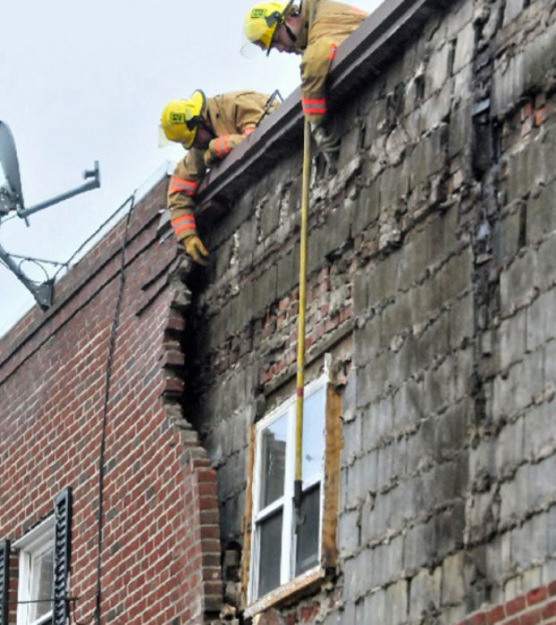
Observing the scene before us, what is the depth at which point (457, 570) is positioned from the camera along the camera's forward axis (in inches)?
426

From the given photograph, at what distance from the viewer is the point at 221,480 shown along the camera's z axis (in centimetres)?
1418

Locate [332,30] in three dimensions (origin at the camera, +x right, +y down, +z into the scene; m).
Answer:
(0.39, -1.98, 14.09)

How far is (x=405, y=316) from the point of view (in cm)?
1205

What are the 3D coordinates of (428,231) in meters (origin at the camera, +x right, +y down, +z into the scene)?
(0.90, -0.49, 12.03)

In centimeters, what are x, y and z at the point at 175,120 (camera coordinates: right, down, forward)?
(-79, -149, 1552)

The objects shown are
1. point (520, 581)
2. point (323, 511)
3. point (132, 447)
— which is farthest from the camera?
point (132, 447)

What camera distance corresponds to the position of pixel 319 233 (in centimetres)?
1357

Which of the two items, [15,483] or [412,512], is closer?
[412,512]

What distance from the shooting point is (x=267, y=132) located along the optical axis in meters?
14.3

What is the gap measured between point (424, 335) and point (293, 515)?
1810 millimetres

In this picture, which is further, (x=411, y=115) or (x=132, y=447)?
(x=132, y=447)

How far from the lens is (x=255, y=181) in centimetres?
1484

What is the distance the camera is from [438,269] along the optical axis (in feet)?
38.7

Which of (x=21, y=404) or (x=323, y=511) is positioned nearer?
(x=323, y=511)

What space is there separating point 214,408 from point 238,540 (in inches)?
51.5

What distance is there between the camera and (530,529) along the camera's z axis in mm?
10258

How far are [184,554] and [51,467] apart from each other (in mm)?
3320

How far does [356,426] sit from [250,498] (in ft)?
4.72

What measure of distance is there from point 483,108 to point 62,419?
6373mm

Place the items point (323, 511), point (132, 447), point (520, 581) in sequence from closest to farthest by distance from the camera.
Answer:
1. point (520, 581)
2. point (323, 511)
3. point (132, 447)

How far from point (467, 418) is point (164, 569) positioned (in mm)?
3832

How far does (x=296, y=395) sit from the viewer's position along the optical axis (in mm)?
13117
